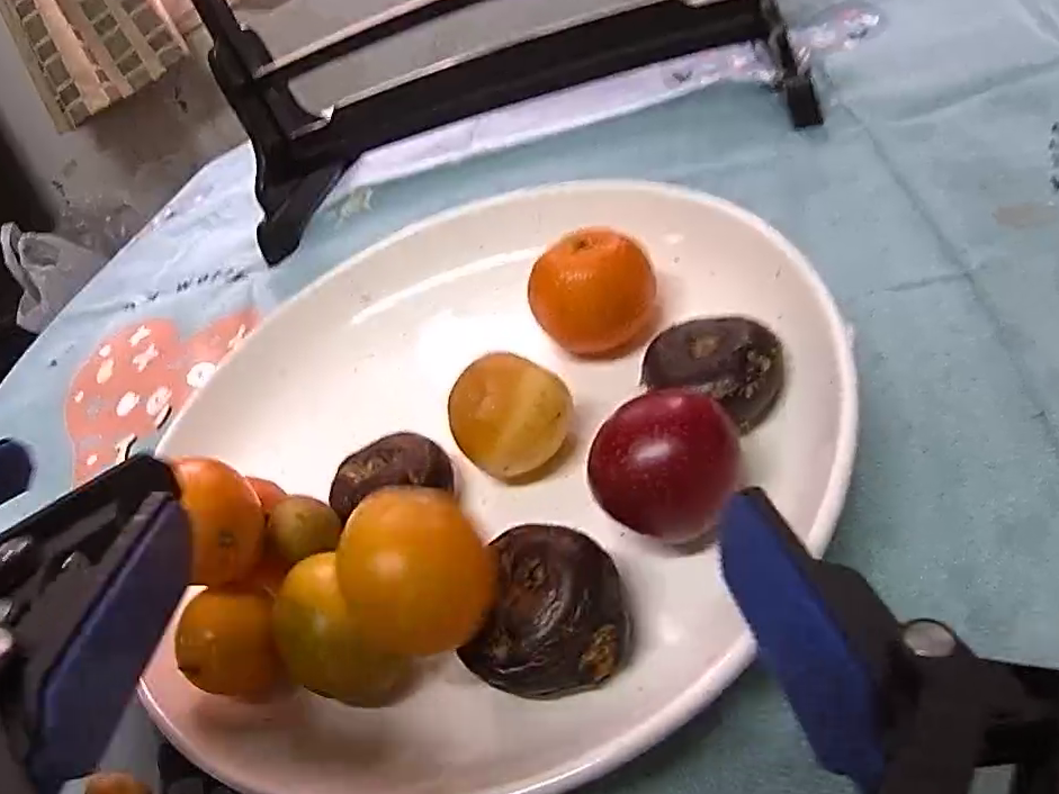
If the image were flipped top-to-bottom, would the yellow-orange tomato at pixel x=416, y=576 lie to the right or left of the orange at pixel x=592, y=287? Answer in JSON.
=> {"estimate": "left"}
Imagine a barrier running down the right edge of the frame. Which would be nearer to it sideways, the yellow-orange tomato at pixel x=416, y=576 or the orange at pixel x=592, y=287? Answer in JSON.
=> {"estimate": "the orange"}
If you swept your gaze across the photo from one side edge to the other, which edge, right or left, should you start from to reach the white plate at pixel x=360, y=358 as early as possible? Answer in JSON.
=> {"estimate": "left"}
If a depth map placed the orange at pixel x=592, y=287 at the distance where the yellow-orange tomato at pixel x=416, y=576 really is, would the mapped distance for the orange at pixel x=592, y=287 be too high or too low? Answer in JSON.
=> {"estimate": "too low"}
